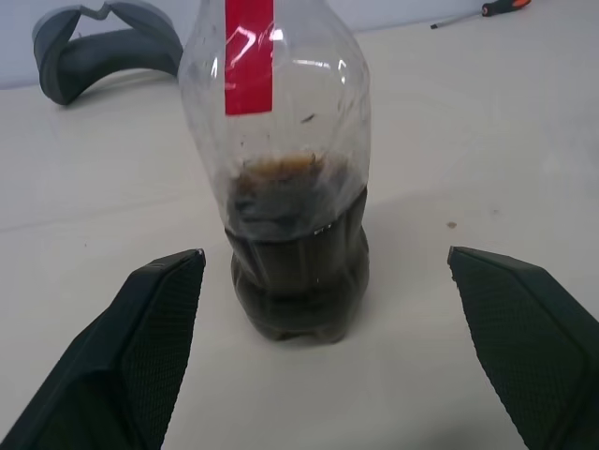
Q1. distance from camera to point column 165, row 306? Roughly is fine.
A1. ~3 inches.

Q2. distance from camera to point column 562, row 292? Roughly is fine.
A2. ~3 inches.

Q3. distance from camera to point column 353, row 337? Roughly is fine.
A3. ~7 inches.

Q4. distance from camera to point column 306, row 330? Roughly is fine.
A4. ~6 inches.

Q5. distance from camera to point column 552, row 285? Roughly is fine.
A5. ~3 inches.

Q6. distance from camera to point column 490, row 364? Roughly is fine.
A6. ~3 inches.

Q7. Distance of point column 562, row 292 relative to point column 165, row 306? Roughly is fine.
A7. ~3 inches.

